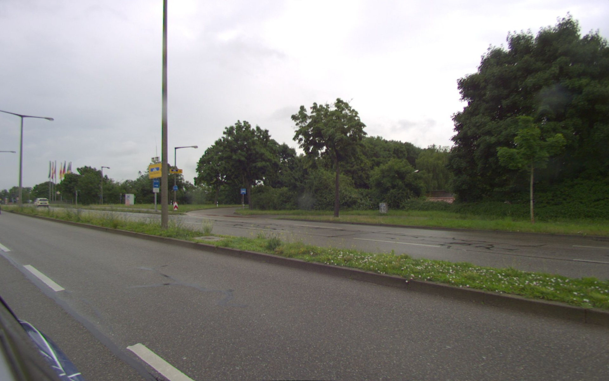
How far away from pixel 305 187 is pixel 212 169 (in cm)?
3592

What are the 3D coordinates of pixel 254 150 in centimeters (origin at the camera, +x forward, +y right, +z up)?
(3931, -562, 464)

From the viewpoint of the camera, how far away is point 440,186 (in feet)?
173

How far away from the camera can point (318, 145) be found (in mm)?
23491

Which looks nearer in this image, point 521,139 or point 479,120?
point 521,139

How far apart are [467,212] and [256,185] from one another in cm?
2916

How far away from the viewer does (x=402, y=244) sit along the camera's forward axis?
31.9ft

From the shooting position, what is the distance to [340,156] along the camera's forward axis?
2371cm

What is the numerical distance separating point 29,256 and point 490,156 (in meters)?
23.3

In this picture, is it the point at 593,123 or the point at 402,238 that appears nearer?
the point at 402,238

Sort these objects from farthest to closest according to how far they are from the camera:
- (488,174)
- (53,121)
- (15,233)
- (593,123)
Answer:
(53,121), (488,174), (593,123), (15,233)

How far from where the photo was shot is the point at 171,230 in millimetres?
10672

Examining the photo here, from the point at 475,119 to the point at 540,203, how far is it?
21.2 ft

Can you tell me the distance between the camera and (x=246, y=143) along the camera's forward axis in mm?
39320

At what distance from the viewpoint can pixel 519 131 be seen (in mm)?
18328

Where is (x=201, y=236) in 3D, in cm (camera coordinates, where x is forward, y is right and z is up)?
(914, -283, -131)

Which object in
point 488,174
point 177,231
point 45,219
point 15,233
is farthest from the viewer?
point 488,174

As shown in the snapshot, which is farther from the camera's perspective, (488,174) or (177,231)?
(488,174)

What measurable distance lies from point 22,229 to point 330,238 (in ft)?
49.0

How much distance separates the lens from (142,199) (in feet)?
256

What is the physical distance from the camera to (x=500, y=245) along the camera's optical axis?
31.3ft

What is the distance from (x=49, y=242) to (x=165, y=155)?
4.72m

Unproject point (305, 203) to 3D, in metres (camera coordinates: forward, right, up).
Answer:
(34.20, 0.65, -1.50)
